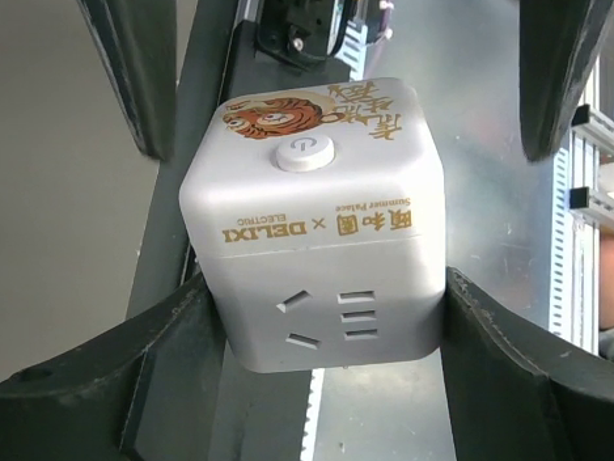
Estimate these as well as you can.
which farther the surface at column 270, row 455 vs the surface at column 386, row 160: the surface at column 270, row 455
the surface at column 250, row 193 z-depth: 4.0 inches
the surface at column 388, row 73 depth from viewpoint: 20.4 inches
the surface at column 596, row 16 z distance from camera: 3.8 inches
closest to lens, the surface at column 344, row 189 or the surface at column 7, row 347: the surface at column 344, row 189
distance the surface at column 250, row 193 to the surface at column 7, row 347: 10.9 inches
